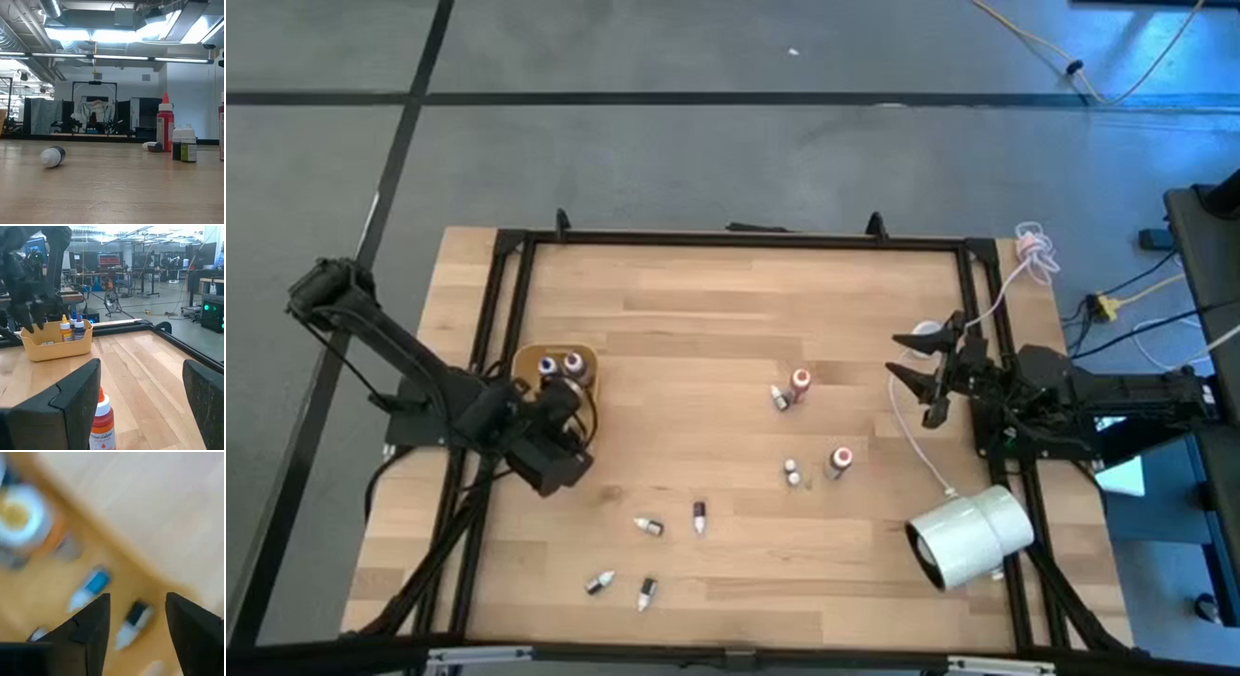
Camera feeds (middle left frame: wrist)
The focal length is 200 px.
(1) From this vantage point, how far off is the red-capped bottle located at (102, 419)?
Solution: 24 centimetres
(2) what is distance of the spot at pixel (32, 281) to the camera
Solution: 54 centimetres
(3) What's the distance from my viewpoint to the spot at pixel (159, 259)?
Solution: 468 centimetres
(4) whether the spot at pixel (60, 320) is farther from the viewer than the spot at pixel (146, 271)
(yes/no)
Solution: No
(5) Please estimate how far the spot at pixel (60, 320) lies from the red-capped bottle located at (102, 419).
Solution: 53 centimetres
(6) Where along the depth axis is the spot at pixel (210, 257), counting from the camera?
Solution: 356 centimetres
